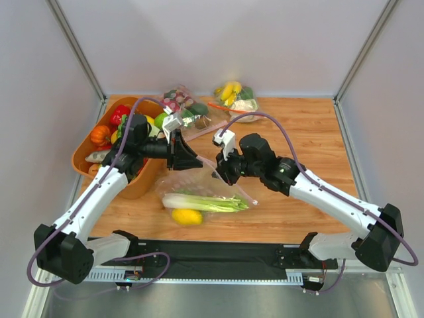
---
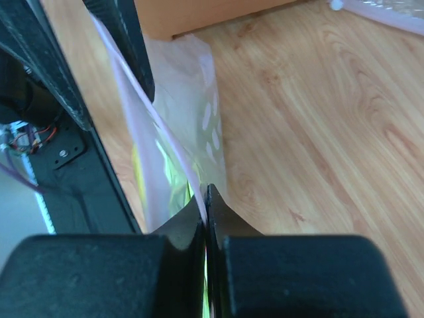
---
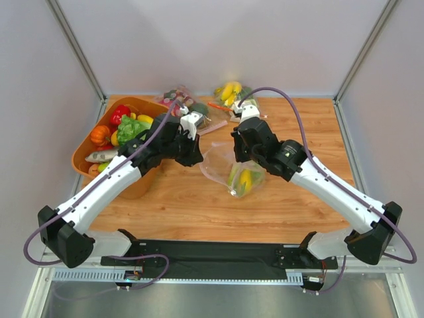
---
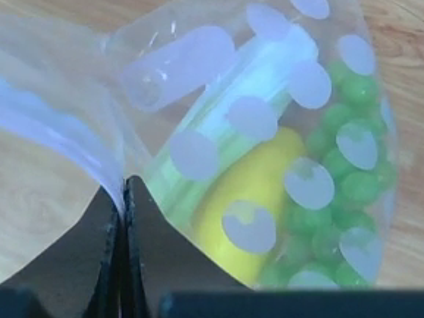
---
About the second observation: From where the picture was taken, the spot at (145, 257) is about 3 centimetres away.
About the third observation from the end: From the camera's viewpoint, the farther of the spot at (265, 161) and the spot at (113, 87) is the spot at (113, 87).
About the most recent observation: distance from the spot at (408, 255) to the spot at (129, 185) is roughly 31 centimetres
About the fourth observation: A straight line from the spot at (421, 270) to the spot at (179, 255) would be 35 centimetres long.
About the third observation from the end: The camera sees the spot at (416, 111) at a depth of 32 centimetres.
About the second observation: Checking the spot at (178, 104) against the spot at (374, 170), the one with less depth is the spot at (374, 170).
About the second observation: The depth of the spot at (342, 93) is 34 centimetres.
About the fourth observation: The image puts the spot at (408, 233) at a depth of 40 centimetres.
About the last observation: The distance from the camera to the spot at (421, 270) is 40 centimetres.
